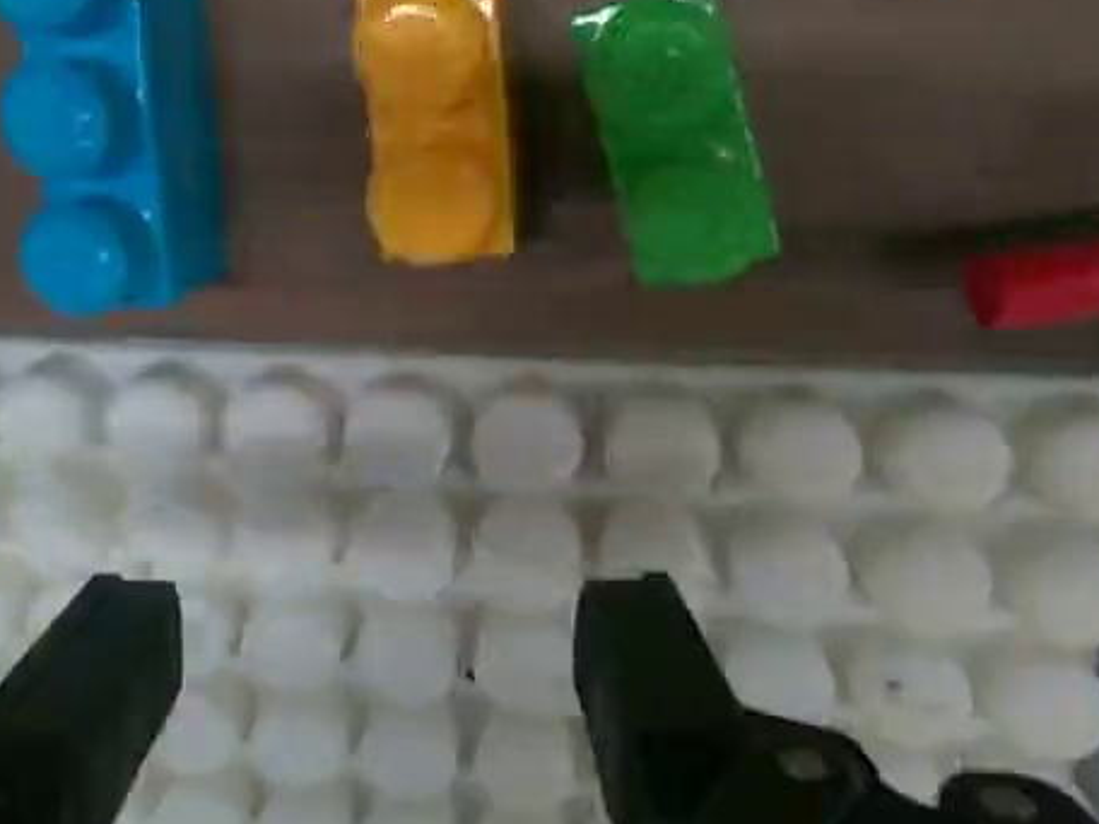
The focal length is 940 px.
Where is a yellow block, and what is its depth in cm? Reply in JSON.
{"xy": [427, 27], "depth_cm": 18.4}
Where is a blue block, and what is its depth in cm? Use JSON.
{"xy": [107, 109], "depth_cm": 20.0}
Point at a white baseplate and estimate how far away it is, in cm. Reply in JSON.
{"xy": [379, 526], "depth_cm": 23.6}
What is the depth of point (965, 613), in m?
0.22
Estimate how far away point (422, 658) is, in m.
0.24
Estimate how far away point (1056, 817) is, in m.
0.08
